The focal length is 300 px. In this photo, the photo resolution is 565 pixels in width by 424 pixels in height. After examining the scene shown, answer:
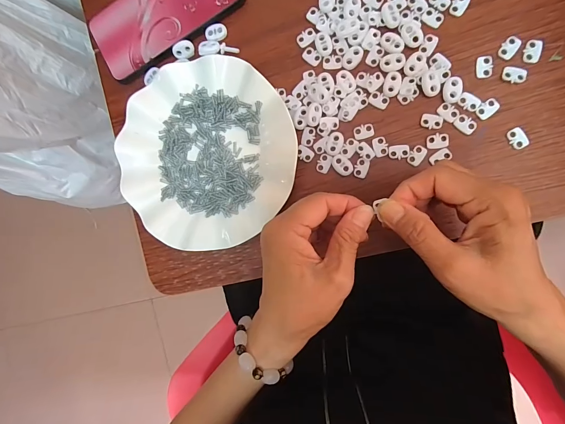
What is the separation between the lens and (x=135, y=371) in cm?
165.5

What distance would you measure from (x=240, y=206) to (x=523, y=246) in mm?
229

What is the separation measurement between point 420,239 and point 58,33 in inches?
26.06

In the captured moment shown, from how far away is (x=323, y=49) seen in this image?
11.56 inches

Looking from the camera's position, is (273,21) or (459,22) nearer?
(459,22)

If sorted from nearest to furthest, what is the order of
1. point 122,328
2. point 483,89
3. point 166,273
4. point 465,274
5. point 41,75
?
point 465,274
point 483,89
point 166,273
point 41,75
point 122,328

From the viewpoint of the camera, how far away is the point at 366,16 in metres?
0.284

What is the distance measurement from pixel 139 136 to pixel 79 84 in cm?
34.3

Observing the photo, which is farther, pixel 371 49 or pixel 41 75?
pixel 41 75

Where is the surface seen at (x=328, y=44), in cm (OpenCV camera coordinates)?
(4.5, -16.2, 29.2)

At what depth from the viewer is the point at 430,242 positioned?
0.196m

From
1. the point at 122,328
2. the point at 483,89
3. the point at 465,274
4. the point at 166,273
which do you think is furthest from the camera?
the point at 122,328

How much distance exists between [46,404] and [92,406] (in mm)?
205

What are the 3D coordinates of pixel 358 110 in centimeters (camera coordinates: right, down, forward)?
(7.4, -9.8, 29.1)

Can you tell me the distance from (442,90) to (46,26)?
62.8cm

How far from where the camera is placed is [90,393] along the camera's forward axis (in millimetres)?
1510

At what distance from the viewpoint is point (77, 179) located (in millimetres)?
652

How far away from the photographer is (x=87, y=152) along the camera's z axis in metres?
0.613

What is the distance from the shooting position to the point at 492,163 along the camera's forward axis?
10.89 inches

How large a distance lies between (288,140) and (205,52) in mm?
131

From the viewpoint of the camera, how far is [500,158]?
0.903 ft

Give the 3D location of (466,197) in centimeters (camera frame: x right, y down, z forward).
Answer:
(11.6, -0.9, 19.1)

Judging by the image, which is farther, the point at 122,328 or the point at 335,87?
the point at 122,328
